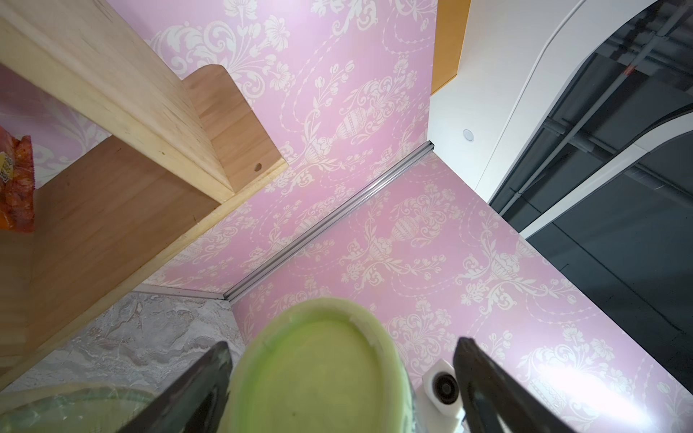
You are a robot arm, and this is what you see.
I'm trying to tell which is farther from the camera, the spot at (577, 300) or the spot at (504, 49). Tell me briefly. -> The spot at (504, 49) is further away.
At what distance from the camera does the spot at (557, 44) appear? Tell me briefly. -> I'd say 141.2 centimetres.
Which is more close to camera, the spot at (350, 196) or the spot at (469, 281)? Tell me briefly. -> The spot at (469, 281), it seems.
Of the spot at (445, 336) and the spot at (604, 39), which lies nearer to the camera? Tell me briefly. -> The spot at (445, 336) is closest.
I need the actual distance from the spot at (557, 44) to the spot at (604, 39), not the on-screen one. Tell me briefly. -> It's about 21.0 centimetres.
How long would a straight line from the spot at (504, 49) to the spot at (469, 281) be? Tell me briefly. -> roughly 170.1 centimetres
